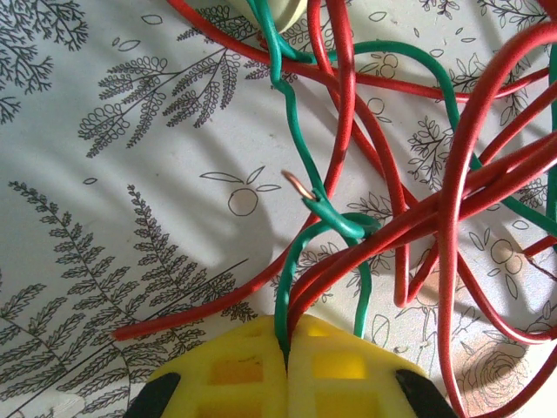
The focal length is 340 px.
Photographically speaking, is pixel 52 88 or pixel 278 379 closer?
pixel 278 379

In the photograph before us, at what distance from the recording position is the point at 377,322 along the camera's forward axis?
10.1 centimetres

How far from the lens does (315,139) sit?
0.336 feet

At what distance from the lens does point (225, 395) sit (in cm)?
5.9

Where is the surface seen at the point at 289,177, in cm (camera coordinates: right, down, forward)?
(0.2, -0.9, 9.9)

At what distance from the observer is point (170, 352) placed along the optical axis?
8.9cm

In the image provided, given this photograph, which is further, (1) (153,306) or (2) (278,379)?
(1) (153,306)

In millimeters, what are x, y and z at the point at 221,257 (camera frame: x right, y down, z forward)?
(-17, 13, 94)

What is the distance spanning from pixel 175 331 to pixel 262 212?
4.0cm

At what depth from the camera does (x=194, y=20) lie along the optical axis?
0.10 m

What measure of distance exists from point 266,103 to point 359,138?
30 mm

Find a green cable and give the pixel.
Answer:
(290, 265)

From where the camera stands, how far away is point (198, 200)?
94 millimetres

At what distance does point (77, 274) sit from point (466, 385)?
11.9 cm

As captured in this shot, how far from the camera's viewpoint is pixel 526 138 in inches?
4.63

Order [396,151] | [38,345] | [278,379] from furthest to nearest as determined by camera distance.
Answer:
[396,151] > [38,345] > [278,379]

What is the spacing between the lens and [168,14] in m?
0.10

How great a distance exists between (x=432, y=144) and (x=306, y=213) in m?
0.05
